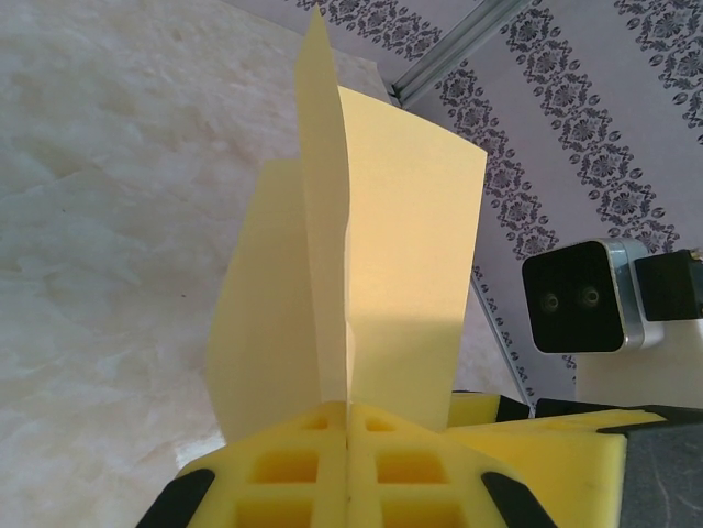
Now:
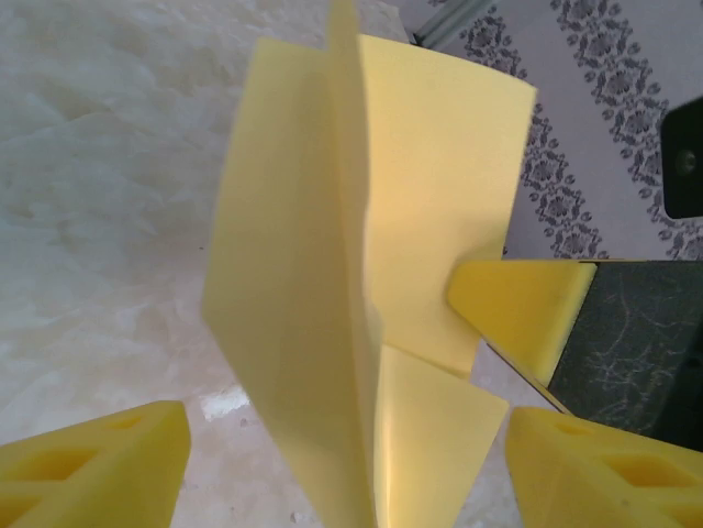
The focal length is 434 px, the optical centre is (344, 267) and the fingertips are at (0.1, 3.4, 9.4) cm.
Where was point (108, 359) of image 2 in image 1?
[88, 407]
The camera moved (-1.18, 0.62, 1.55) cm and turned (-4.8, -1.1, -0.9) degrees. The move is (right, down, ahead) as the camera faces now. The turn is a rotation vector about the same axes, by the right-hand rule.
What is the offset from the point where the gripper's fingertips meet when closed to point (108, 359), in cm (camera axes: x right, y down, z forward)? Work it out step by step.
In image 1: (88, 407)
Lens distortion: small
With the camera's turn undone = (88, 407) rotated by (4.8, 1.1, 0.9) degrees = (103, 363)
Parallax in x = 103 − 108 = -5 px, too small to triangulate
Depth by eye ≈ 24.9 cm
Right of the camera ≈ -13.7 cm
Down from the camera ≈ 5.3 cm
Offset = (right, down, depth) − fingertips = (-13.7, 5.3, 24.9) − (0.1, 3.4, 9.4) = (-13.8, 1.9, 15.5) cm
Is that point where the fingertips would close? no
